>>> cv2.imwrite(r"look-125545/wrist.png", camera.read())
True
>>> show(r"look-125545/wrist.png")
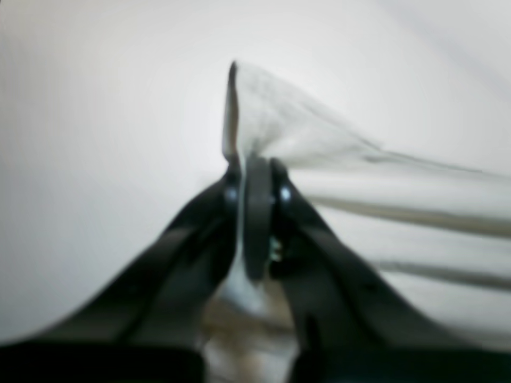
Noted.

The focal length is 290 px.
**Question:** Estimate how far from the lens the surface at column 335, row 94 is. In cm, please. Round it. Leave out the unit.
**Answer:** 23

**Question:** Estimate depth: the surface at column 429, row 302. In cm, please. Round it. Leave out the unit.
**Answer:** 19

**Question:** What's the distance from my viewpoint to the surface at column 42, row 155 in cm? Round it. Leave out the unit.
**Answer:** 21

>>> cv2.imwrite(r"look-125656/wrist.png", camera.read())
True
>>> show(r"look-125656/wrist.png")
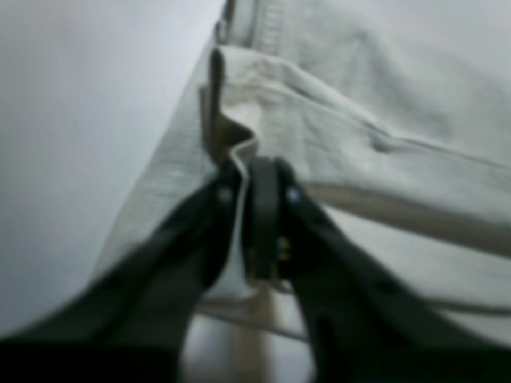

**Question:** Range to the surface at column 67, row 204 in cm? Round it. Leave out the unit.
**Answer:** 11

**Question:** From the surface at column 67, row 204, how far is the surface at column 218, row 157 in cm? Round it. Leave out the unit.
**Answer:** 6

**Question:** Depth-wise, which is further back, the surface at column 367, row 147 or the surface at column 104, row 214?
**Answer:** surface at column 367, row 147

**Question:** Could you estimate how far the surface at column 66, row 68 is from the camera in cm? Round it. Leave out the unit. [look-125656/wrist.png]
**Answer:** 11

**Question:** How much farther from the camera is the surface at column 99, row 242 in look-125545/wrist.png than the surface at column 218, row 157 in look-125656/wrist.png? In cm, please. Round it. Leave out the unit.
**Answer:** 8

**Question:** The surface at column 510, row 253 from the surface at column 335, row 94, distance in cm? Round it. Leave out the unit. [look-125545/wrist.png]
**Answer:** 16

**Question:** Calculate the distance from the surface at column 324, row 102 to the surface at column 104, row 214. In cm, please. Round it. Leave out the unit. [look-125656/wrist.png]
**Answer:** 10

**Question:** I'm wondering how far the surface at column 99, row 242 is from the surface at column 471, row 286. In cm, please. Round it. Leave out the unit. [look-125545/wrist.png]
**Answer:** 25

